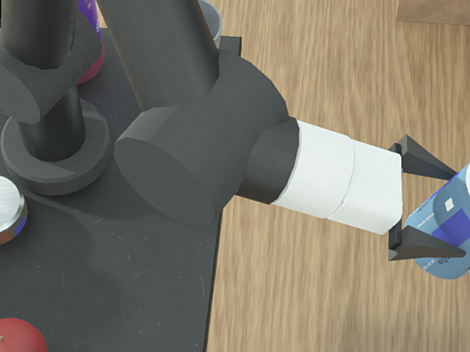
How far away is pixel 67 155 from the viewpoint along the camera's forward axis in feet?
4.727

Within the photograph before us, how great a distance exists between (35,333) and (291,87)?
117.8 centimetres

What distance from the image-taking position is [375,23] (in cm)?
245.8

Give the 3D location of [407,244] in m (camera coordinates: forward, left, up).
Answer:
(1.004, -0.144, -0.057)

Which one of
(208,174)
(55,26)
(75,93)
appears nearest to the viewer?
(208,174)

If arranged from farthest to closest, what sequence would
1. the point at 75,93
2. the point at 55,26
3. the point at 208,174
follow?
the point at 75,93
the point at 55,26
the point at 208,174

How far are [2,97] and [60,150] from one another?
0.402 feet

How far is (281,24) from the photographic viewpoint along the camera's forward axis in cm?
245.9

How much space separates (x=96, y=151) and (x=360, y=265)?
822 mm

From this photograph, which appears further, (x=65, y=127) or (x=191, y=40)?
(x=65, y=127)

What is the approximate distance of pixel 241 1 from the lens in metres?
2.494

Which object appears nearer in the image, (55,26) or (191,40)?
(191,40)

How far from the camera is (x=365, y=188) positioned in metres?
1.011

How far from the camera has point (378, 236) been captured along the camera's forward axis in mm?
2181

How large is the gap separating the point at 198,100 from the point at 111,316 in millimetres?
487

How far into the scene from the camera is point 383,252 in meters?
2.163

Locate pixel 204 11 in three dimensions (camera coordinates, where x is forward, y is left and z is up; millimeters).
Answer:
(1501, 38, 206)

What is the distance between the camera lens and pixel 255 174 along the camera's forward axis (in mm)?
969

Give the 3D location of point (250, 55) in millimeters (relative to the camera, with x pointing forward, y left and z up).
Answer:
(2416, -32, 242)

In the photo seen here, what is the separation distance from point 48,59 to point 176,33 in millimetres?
362

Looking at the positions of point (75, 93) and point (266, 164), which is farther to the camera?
point (75, 93)

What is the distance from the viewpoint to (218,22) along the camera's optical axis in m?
1.482

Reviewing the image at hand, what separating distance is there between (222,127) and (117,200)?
53.3cm
